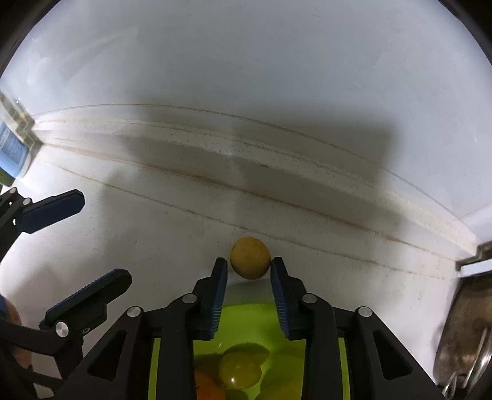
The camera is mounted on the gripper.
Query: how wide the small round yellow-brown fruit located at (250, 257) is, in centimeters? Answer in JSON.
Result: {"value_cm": 3}
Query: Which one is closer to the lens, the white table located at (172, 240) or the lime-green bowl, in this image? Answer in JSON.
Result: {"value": "lime-green bowl"}
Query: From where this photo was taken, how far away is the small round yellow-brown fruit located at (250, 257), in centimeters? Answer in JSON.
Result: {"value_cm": 11}
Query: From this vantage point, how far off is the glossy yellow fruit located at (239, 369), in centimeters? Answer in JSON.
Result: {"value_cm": 9}
